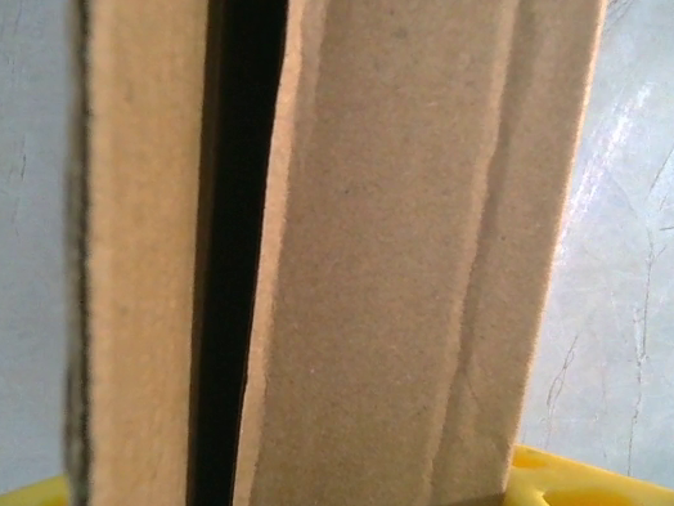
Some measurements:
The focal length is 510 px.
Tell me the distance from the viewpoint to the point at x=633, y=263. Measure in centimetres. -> roughly 21.3 cm
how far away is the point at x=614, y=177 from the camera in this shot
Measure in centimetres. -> roughly 20.9 cm
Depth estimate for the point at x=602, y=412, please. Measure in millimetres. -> roughly 220 mm
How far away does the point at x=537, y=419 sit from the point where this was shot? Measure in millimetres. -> roughly 219 mm
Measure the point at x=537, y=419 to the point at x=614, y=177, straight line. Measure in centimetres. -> roughly 10.7 cm
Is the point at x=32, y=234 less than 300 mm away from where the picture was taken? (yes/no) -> yes
